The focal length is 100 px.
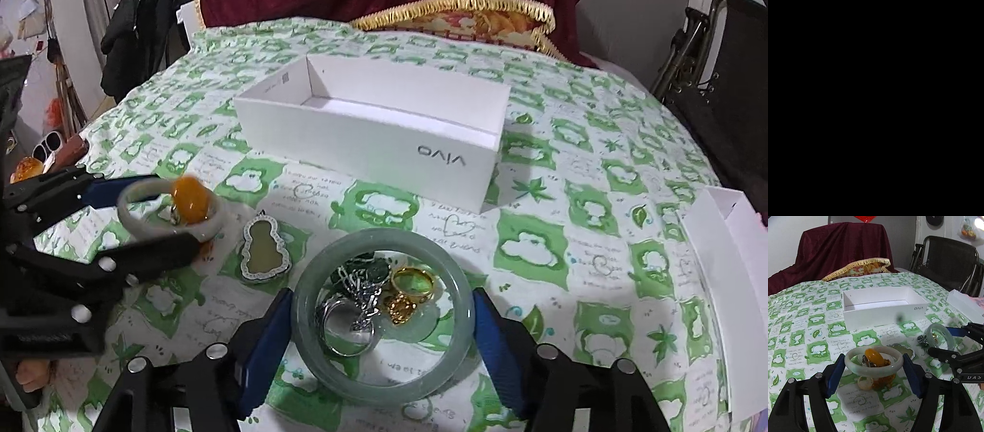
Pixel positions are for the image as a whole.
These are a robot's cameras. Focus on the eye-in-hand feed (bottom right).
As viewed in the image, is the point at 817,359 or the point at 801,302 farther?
the point at 801,302

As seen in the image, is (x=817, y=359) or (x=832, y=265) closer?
(x=817, y=359)

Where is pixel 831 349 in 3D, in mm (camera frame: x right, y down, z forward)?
(-76, 44, 159)

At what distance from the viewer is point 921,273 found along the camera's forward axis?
70.4 cm

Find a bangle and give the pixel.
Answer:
[873, 363]

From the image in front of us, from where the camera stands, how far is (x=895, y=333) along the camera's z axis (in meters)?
0.197

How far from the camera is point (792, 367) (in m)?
0.119

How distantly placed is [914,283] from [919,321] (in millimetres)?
296

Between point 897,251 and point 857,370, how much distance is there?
993 mm

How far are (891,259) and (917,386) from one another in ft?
1.939

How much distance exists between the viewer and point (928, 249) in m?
0.630

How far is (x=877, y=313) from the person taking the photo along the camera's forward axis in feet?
0.605

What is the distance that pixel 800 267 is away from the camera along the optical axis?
0.973 ft

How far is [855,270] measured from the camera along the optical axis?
1.537ft

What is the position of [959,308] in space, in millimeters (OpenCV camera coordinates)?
(311, -62, 283)

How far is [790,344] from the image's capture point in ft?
0.501

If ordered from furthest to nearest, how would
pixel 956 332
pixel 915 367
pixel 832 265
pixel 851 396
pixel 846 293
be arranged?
1. pixel 832 265
2. pixel 846 293
3. pixel 956 332
4. pixel 851 396
5. pixel 915 367

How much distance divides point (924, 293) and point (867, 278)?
262 mm
